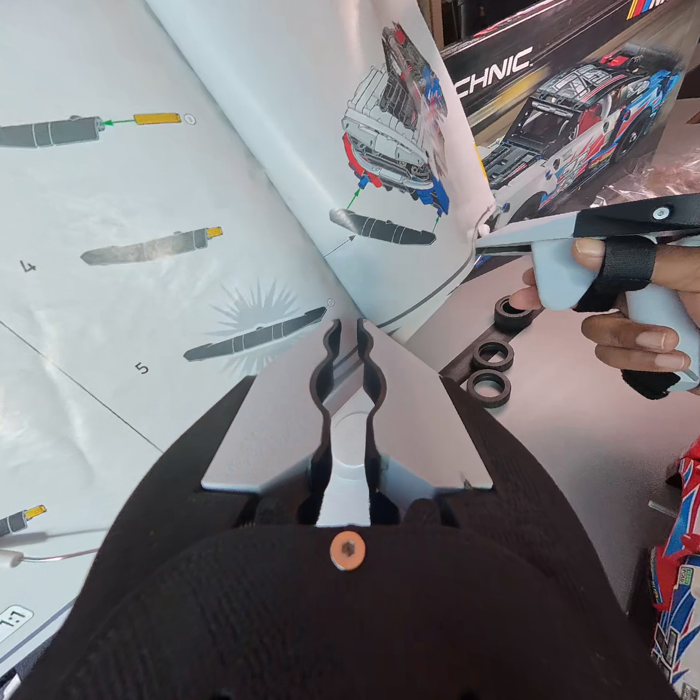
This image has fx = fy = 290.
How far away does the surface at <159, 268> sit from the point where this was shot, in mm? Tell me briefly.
Roughly 132 millimetres.
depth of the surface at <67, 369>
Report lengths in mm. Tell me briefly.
122 millimetres.
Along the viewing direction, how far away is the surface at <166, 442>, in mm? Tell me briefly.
That's 138 millimetres.
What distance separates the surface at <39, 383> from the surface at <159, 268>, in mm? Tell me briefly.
I'd say 65 millimetres.
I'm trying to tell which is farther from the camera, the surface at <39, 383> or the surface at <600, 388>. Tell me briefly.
the surface at <600, 388>
